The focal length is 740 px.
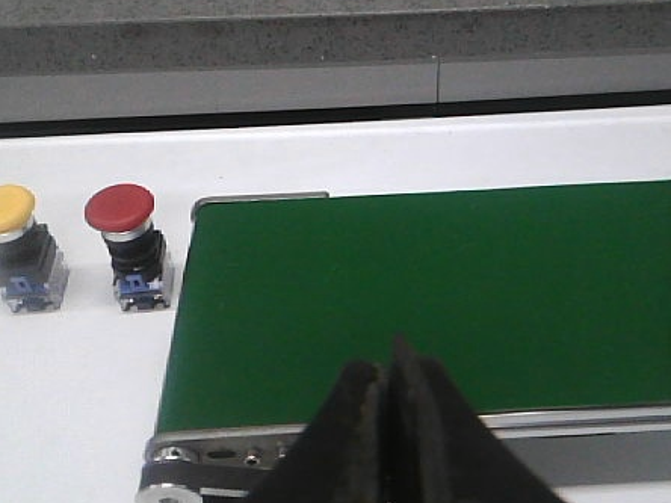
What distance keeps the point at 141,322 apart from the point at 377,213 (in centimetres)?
16.4

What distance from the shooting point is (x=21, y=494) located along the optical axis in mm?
392

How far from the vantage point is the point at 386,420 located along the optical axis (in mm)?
112

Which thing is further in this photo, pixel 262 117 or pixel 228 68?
pixel 262 117

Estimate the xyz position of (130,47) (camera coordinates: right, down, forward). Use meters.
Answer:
(-0.149, -0.149, 0.552)

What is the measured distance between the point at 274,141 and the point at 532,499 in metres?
0.528

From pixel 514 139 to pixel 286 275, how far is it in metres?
0.263

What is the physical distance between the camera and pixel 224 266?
1.315 feet

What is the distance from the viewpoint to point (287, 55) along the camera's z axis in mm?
555

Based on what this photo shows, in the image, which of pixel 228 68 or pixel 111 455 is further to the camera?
pixel 228 68

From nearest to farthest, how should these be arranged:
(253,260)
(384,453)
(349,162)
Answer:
(384,453) < (253,260) < (349,162)

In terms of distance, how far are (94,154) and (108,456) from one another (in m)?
0.267

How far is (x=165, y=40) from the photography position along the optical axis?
0.546 m

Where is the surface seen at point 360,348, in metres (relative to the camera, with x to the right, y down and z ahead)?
(0.012, 0.046, 0.357)

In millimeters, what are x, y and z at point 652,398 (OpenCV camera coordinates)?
(142, 66, 327)

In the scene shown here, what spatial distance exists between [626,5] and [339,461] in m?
0.524

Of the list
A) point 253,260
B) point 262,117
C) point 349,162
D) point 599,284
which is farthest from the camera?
point 262,117

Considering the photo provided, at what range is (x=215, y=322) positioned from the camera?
0.374m

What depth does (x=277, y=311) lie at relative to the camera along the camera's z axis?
0.377 metres

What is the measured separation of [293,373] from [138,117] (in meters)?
0.334

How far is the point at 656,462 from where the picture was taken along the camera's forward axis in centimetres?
36.4

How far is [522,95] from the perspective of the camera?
592 millimetres
